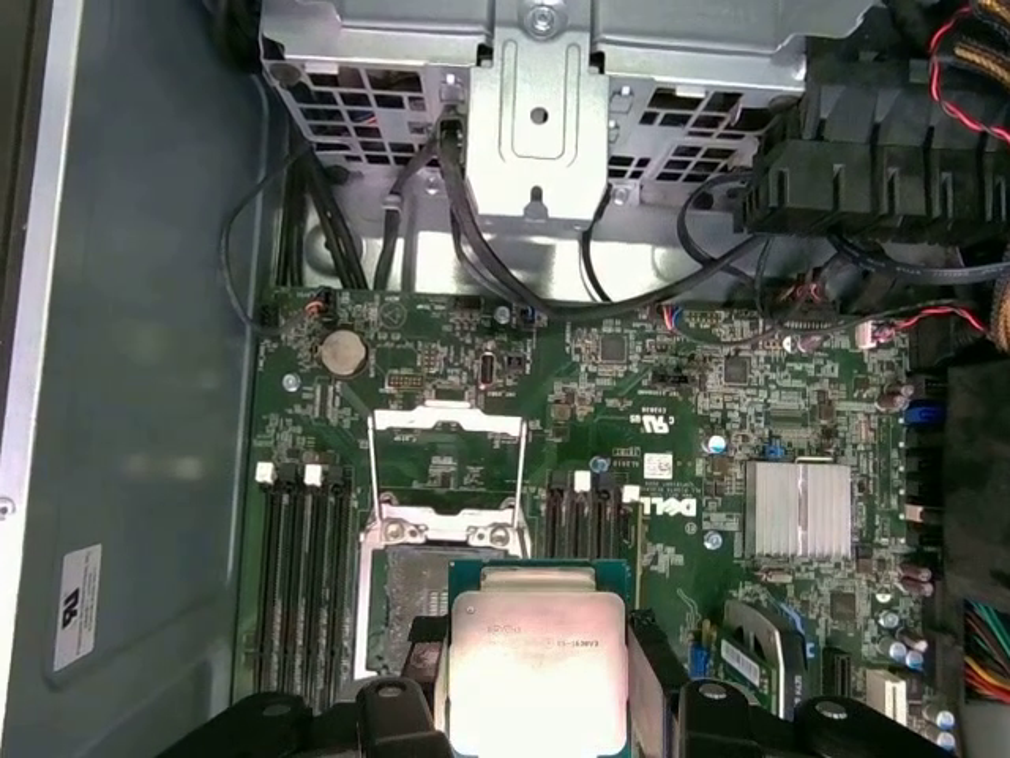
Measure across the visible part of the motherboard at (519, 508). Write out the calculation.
True span ≈ 30.0 cm
Endpoints: (248, 496), (904, 525)
Span in the image = √((904 − 248)² + (525 − 496)²) = 657 px
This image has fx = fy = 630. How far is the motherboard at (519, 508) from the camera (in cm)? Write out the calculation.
Depth = focal length × true span ÷ span in the image = 630 × 30.0 ÷ 657 = 28.8 cm
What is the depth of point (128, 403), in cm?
18.8
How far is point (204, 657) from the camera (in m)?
0.25
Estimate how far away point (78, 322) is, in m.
0.16
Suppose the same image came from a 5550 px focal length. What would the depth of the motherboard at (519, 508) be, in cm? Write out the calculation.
Depth = focal length × true span ÷ span in the image = 5550 × 30.0 ÷ 657 = 253.4 cm
